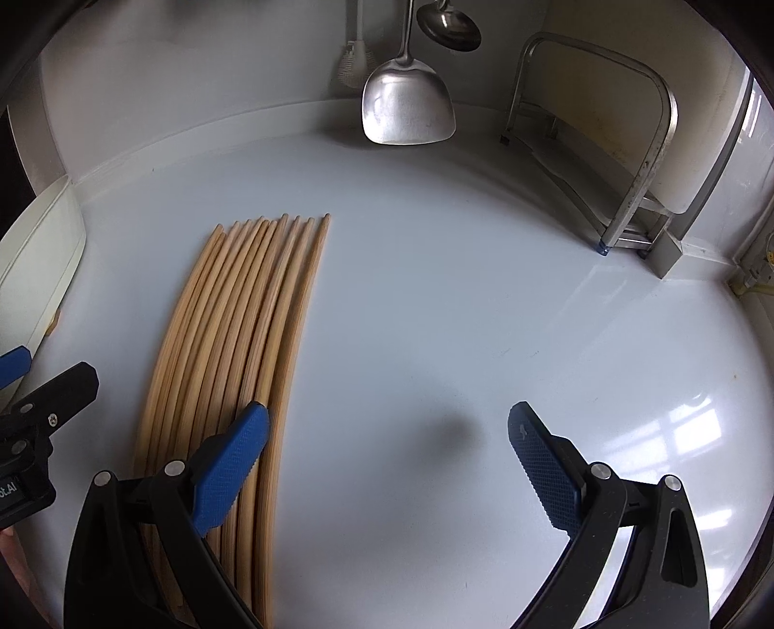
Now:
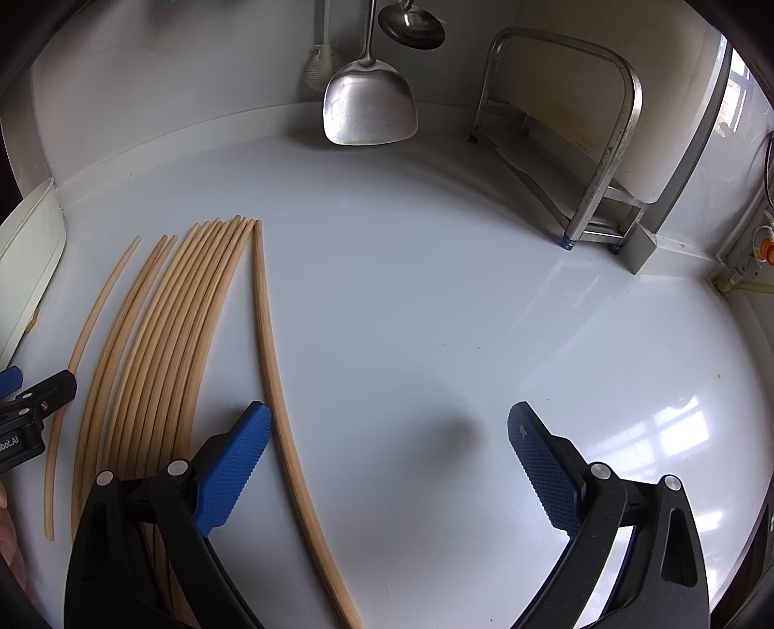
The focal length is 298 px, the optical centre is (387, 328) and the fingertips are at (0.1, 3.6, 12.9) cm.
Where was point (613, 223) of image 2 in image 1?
[642, 229]
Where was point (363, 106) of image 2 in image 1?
[402, 105]
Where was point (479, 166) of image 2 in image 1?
[515, 169]
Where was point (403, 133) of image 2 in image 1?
[441, 133]
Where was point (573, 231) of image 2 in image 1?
[609, 238]
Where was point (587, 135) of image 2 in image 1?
[622, 145]
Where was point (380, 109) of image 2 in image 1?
[420, 109]
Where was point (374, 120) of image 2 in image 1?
[413, 119]
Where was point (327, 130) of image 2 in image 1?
[366, 129]
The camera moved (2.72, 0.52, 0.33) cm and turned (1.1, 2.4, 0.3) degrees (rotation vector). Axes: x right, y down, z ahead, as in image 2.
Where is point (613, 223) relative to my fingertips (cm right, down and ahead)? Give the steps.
Same point in image 1: (642, 229)
Lens distortion: too large to triangulate
Depth ~ 20.0 cm
Right of the camera ~ 20.4 cm
Down from the camera ~ -9.5 cm
From the fingertips = (right, down, depth) - fingertips = (20.4, -9.5, 20.0) - (0.1, 3.6, 12.9) = (20.3, -13.1, 7.1) cm
Between the fingers? no
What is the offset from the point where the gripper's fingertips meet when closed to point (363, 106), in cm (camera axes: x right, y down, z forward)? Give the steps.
Same point in image 1: (402, 105)
Lens distortion: too large to triangulate
Depth ~ 22.4 cm
Right of the camera ~ -2.4 cm
Down from the camera ~ -21.1 cm
From the fingertips = (right, down, depth) - fingertips = (-2.4, -21.1, 22.4) - (0.1, 3.6, 12.9) = (-2.5, -24.7, 9.5) cm
Between the fingers? no
